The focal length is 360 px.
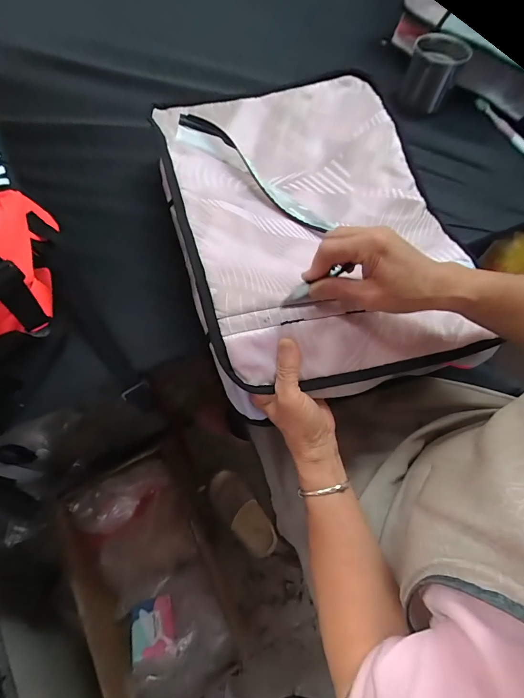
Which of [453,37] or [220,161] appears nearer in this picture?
[220,161]

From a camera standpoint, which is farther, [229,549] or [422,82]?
[229,549]

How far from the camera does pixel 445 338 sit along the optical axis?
1.311ft

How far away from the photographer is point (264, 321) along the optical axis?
0.352 meters

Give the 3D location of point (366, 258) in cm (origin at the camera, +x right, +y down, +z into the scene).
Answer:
(9.1, -7.9, 31.3)

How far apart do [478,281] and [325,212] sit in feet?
0.819

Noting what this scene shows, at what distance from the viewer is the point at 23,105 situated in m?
0.688

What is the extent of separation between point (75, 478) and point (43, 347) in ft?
1.768

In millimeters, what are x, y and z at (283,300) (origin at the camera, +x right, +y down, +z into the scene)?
(22, -48, 358)

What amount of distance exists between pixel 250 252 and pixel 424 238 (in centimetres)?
25.9

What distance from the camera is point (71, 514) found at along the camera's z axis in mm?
747

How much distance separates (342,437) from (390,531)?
0.137m

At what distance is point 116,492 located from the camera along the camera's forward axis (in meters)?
0.764

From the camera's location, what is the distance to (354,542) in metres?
0.330

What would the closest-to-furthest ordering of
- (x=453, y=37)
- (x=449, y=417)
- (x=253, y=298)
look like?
1. (x=253, y=298)
2. (x=449, y=417)
3. (x=453, y=37)

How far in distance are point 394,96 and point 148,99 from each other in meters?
0.490

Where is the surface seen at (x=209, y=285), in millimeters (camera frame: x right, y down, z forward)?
(-52, -63, 357)

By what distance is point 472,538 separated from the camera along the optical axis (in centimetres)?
24.1

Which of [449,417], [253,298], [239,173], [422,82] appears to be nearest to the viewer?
[253,298]

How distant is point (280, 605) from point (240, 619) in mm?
109

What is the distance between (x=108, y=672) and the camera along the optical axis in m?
0.685

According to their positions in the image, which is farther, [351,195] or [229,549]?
[229,549]

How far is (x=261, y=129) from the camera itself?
532mm
